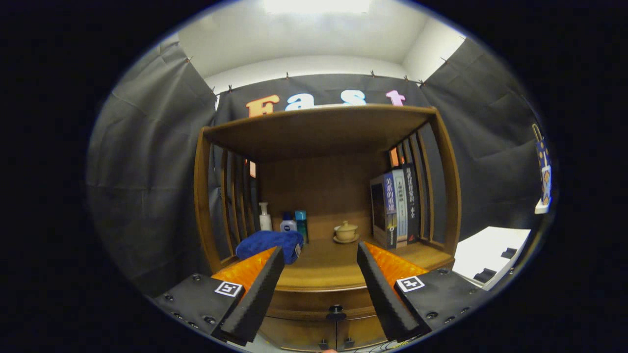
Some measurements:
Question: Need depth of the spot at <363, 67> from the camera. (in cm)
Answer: The camera is separated from the spot at <363, 67> by 109.4 cm.

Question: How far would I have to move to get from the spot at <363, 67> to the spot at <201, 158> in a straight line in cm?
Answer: The spot at <363, 67> and the spot at <201, 158> sit about 159.4 cm from each other.

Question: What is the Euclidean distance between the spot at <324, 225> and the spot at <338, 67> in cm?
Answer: The vector from the spot at <324, 225> to the spot at <338, 67> has a length of 149.5 cm.

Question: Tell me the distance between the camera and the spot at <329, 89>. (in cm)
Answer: In this image, the depth of the spot at <329, 89> is roughly 102.8 cm.

